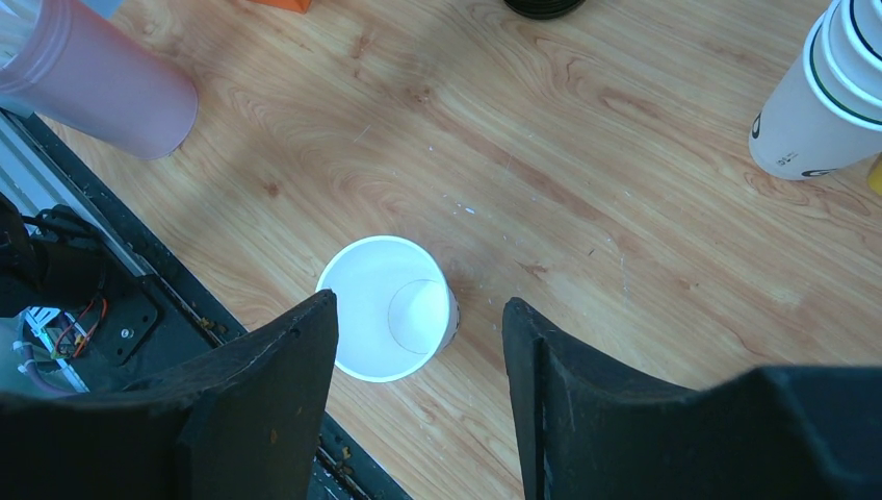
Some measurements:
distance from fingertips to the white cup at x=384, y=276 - 0.194 m
